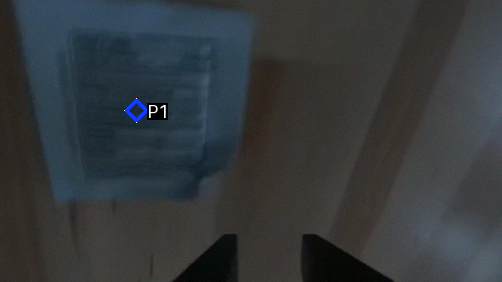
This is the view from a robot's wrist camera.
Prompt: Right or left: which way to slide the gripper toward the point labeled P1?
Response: left

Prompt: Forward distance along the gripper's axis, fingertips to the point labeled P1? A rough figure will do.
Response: 1 cm

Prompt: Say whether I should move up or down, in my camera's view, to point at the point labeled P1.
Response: up

